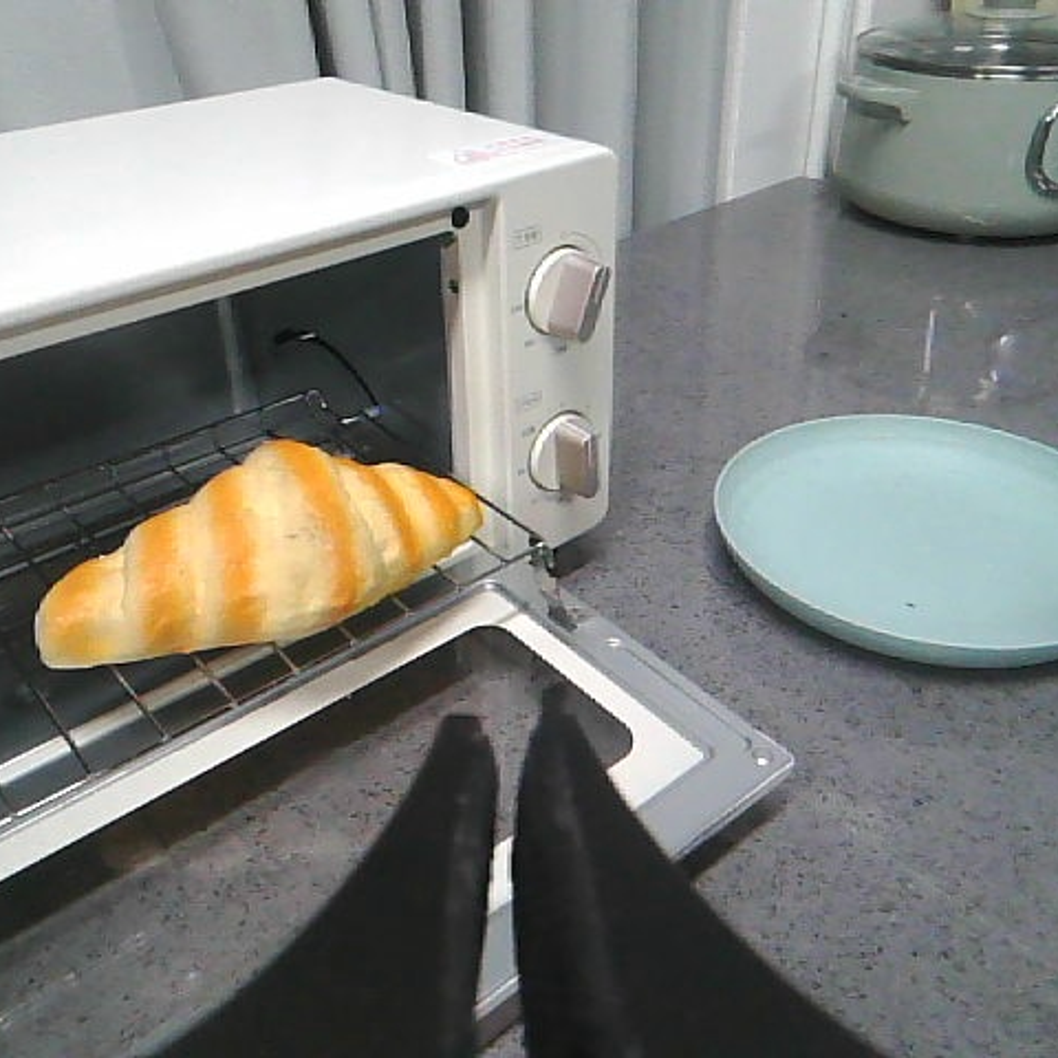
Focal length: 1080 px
Swiping on a touchscreen showing this image from the oven at [69, 318] straight over to the bread at [298, 538], would the swipe go right or left?
right
After a horizontal flip of the picture, would the oven at [69, 318] sit further to the left or right than the bread at [298, 538]?
right
If you read the image row by row starting at the top edge, which of the oven at [69, 318] or the bread at [298, 538] comes up first?
the oven
If this image were a map with north pointing up, which of the bread at [298, 538] or the oven at [69, 318] would lie further north?
the oven
